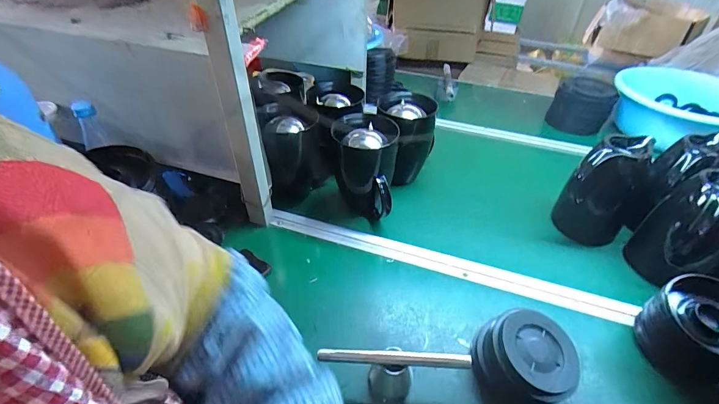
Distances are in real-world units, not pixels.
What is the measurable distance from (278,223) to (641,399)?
67.1 cm

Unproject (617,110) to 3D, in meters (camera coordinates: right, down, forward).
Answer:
(0.759, -0.269, 1.067)

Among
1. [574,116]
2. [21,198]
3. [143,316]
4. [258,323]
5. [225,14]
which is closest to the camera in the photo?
[21,198]

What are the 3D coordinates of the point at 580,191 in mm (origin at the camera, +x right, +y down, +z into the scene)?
(422, -20, 694)

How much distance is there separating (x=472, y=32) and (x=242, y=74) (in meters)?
1.520

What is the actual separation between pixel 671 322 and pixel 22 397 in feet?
2.417

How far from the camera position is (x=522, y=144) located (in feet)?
3.306

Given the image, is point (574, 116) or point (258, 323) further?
point (574, 116)

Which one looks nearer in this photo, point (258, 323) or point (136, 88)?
point (258, 323)

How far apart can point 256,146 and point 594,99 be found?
990 mm

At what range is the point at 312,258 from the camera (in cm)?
69.6

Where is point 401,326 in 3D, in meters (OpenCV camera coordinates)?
(0.068, 0.203, 0.593)

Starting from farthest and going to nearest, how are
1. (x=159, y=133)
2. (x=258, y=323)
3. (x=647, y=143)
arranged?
(x=159, y=133), (x=647, y=143), (x=258, y=323)

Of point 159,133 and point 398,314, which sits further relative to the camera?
point 159,133

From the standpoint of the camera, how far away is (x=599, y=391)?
52.0cm

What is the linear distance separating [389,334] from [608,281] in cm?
50.6

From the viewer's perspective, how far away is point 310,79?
1.250m

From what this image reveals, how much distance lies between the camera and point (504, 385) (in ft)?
1.702

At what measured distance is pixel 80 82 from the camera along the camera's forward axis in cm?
73.7

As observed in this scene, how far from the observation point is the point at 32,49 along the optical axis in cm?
72.6

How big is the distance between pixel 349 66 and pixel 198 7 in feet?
2.191

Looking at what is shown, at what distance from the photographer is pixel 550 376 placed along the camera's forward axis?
0.475m

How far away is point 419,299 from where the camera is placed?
630 mm
